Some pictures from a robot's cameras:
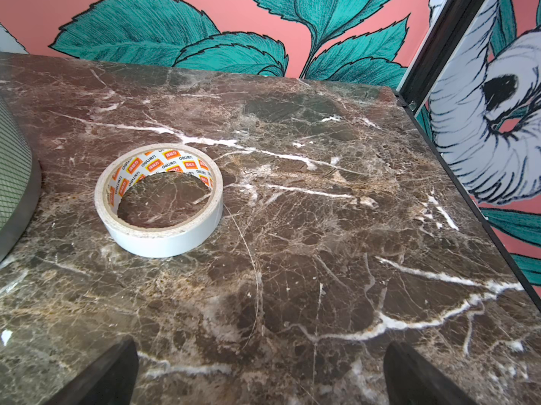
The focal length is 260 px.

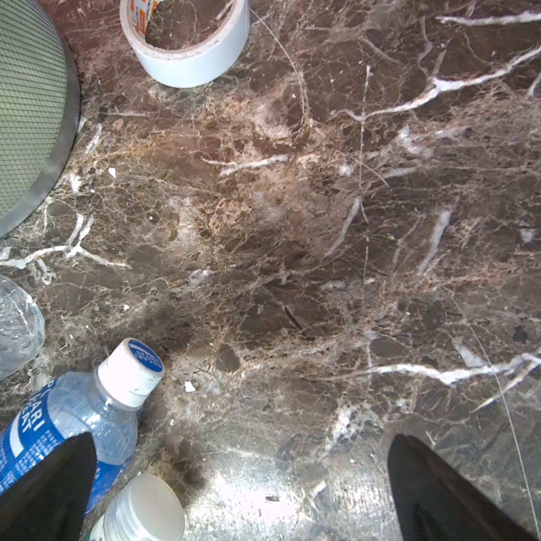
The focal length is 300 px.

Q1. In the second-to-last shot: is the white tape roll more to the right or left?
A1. left

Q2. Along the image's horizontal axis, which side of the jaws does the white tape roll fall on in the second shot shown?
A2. left

